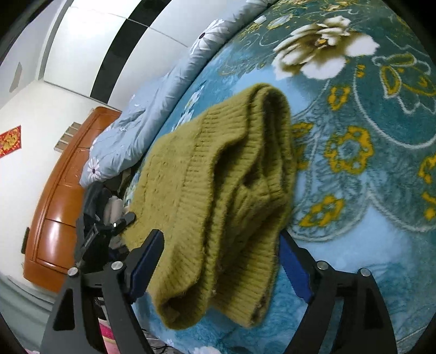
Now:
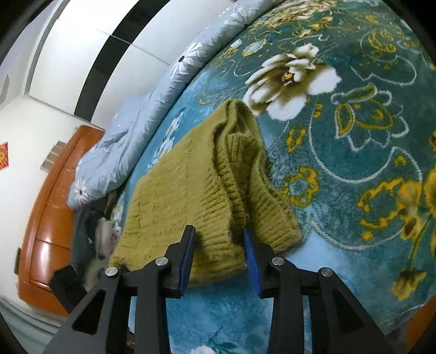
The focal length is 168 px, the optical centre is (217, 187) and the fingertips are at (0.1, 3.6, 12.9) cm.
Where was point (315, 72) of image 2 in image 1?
[351, 38]
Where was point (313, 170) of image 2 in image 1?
[365, 130]
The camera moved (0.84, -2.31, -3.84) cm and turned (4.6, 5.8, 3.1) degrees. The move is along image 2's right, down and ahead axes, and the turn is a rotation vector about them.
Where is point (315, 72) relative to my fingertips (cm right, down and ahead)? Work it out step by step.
In image 1: (351, 38)
Lens distortion: too large to triangulate
Depth ≈ 14.2 cm
Right of the camera ≈ 12.2 cm
Down from the camera ≈ -14.2 cm
Offset = (right, down, depth) - fingertips = (12.2, -14.2, 14.2) - (0.1, 3.6, 12.9) = (12.1, -17.8, 1.3) cm
Is that point where the fingertips would close? no
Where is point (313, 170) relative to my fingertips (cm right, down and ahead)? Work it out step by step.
In image 1: (365, 130)
Lens distortion: too large to triangulate
Depth ≈ 12.7 cm
Right of the camera ≈ 8.3 cm
Down from the camera ≈ -1.4 cm
Offset = (right, down, depth) - fingertips = (8.3, -1.4, 12.7) - (0.1, 3.6, 12.9) = (8.2, -5.0, -0.2) cm
Is that point where the fingertips would close? no
